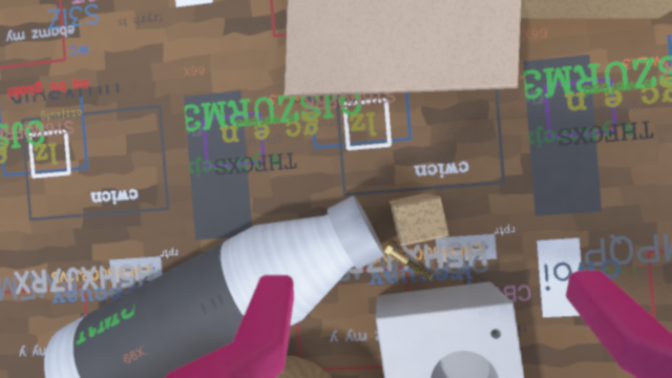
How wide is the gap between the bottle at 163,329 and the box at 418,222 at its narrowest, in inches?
0.4 in
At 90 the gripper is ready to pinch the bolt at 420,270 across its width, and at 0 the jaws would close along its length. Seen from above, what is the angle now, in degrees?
34 deg
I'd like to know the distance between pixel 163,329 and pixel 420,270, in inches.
4.7 in
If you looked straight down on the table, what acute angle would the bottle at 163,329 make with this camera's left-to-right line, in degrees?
28 deg
